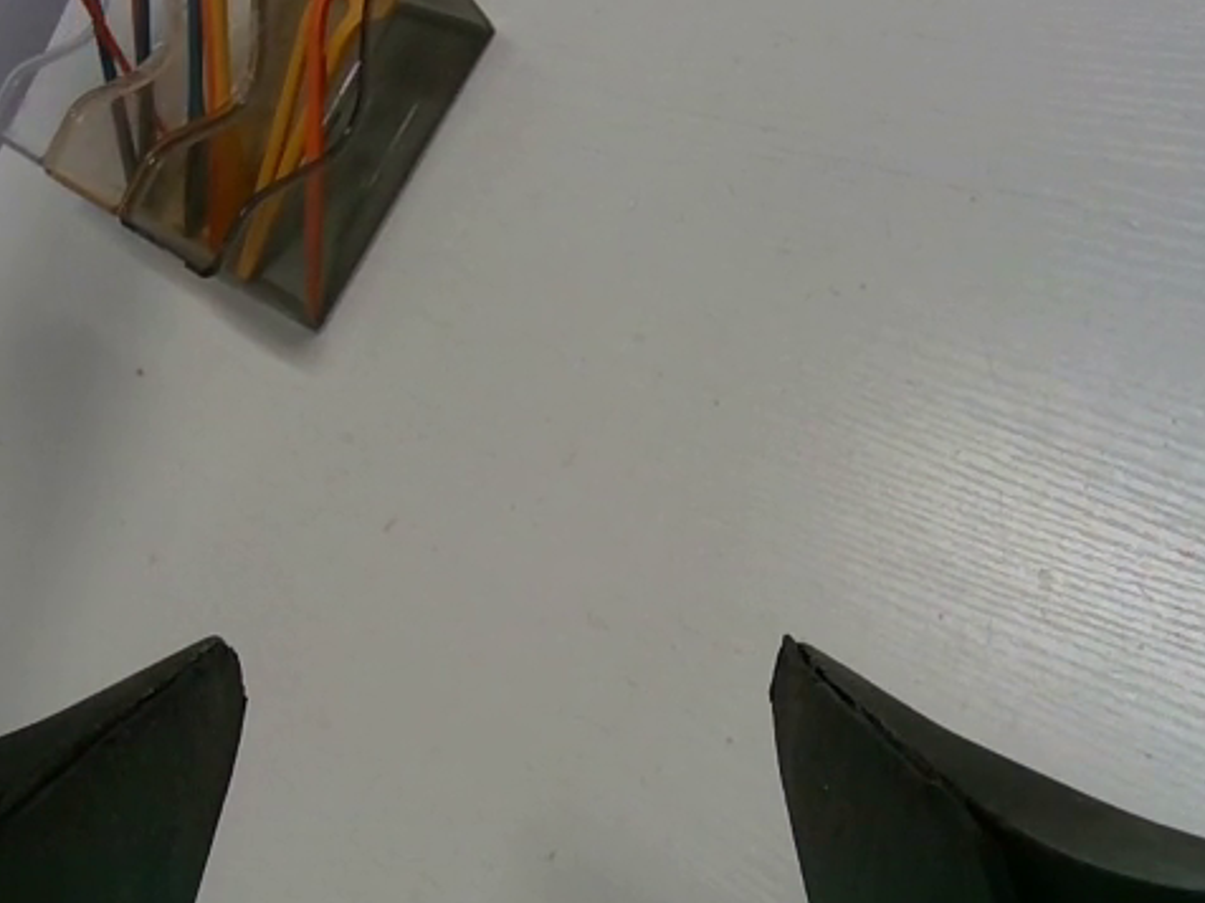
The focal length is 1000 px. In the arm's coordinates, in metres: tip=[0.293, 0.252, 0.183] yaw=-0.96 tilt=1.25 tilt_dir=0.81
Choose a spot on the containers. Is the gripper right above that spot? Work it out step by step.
Containers: at (244, 112)
Where the gripper would land: (823, 766)
Offset right in the picture ~ -0.221 m
Offset up in the picture ~ 0.291 m
Picture right, in the arm's axes = (cos(yaw), sin(yaw)) = (cos(-0.96), sin(-0.96)) = (0.574, -0.819)
Picture up, in the arm's axes = (-sin(yaw), cos(yaw)) = (0.819, 0.574)
Move = offset right * picture right + offset up * picture up = -0.221 * (0.574, -0.819) + 0.291 * (0.819, 0.574) = (0.111, 0.348) m
New position = tip + move = (0.293, 0.252) + (0.111, 0.348) = (0.404, 0.600) m
Length of the move = sqrt(0.111**2 + 0.348**2) = 0.365 m
Lined up (within 0.02 m)? 0.365 >= 0.02, so no
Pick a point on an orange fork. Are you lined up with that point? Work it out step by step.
Orange fork: at (315, 64)
Where the gripper would land: (823, 766)
Offset right in the picture ~ -0.169 m
Offset up in the picture ~ 0.285 m
Picture right, in the arm's axes = (cos(yaw), sin(yaw)) = (cos(-0.96), sin(-0.96)) = (0.574, -0.819)
Picture up, in the arm's axes = (-sin(yaw), cos(yaw)) = (0.819, 0.574)
Move = offset right * picture right + offset up * picture up = -0.169 * (0.574, -0.819) + 0.285 * (0.819, 0.574) = (0.136, 0.302) m
New position = tip + move = (0.293, 0.252) + (0.136, 0.302) = (0.429, 0.554) m
Length of the move = sqrt(0.136**2 + 0.302**2) = 0.331 m
Lined up (within 0.02 m)? 0.331 >= 0.02, so no
